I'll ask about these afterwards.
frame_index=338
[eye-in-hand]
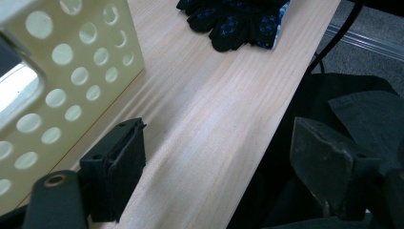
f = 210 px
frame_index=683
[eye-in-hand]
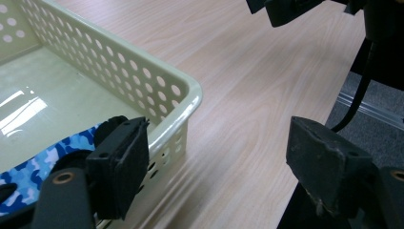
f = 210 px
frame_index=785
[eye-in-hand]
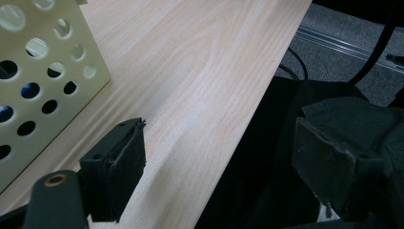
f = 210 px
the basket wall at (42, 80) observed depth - 101 mm.
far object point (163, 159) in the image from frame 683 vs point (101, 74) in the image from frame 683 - Point (101, 74) in the image from frame 683.
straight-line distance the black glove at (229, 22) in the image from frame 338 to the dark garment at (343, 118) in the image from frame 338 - 165 mm.
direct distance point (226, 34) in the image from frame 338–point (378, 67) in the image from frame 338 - 1229 mm.
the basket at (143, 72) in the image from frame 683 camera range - 167 mm.
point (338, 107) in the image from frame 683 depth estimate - 1182 mm.
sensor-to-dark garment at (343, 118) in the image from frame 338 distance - 224 mm.
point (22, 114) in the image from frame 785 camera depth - 100 mm.
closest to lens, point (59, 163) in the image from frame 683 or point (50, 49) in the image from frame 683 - Point (59, 163) in the image from frame 683.
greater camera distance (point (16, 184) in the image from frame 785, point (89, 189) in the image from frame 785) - Point (16, 184) in the image from frame 785.
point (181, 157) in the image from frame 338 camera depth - 122 mm.
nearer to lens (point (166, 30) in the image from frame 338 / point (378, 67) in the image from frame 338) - Point (166, 30) in the image from frame 338.
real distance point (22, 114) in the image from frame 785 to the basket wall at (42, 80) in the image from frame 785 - 19 mm.
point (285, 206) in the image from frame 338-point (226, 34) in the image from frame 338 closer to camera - Point (226, 34) in the image from frame 338.
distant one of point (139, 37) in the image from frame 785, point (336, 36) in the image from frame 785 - Point (336, 36) in the image from frame 785.
